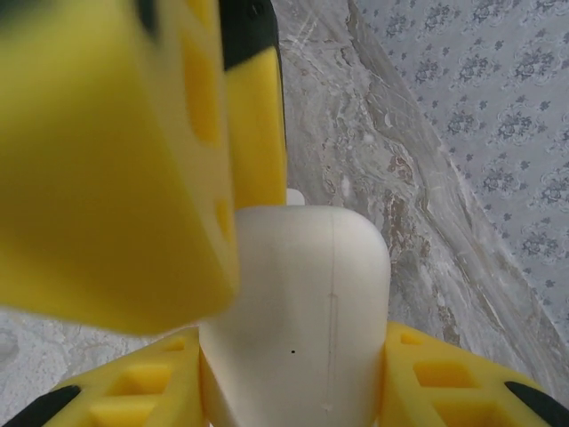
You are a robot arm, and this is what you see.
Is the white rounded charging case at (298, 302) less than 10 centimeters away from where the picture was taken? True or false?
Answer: true
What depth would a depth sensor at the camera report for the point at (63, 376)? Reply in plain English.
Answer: The depth is 24.6 centimeters.
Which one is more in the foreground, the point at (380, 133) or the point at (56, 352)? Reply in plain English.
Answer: It looks like the point at (56, 352) is nearer.
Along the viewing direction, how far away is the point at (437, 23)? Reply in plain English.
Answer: The camera is 59.1 centimeters from the point at (437, 23).
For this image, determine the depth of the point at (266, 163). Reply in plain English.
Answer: I'd say 10.0 centimeters.
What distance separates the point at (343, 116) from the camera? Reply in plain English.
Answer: Maybe 52.1 centimeters.
